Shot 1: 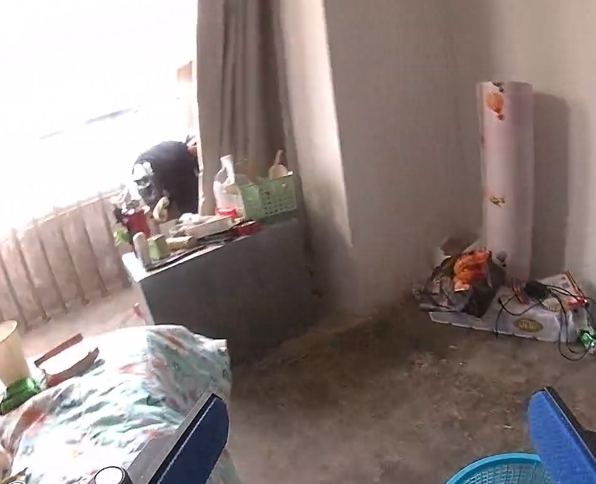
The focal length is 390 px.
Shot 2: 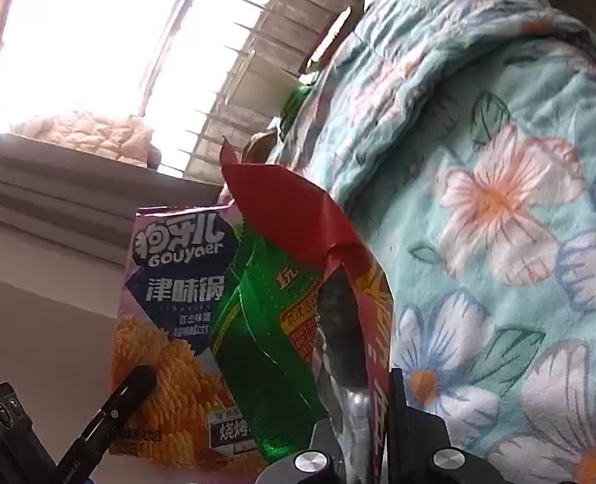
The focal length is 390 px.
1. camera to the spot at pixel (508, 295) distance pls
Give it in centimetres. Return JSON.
{"answer_cm": 11.1}
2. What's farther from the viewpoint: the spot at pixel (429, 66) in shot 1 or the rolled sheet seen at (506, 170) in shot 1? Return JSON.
{"answer": "spot at pixel (429, 66) in shot 1"}
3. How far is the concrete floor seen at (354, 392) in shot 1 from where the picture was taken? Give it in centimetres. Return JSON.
{"answer_cm": 103.2}
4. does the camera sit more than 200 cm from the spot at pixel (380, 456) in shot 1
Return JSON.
{"answer": false}
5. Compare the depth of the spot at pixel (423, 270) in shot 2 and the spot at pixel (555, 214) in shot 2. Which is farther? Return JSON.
{"answer": "spot at pixel (423, 270) in shot 2"}
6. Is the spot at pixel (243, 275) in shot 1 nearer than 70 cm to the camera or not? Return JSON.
{"answer": false}
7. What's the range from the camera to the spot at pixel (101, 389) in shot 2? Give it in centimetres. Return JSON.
{"answer_cm": 146.6}
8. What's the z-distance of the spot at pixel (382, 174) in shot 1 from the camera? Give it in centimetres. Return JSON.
{"answer_cm": 132.1}
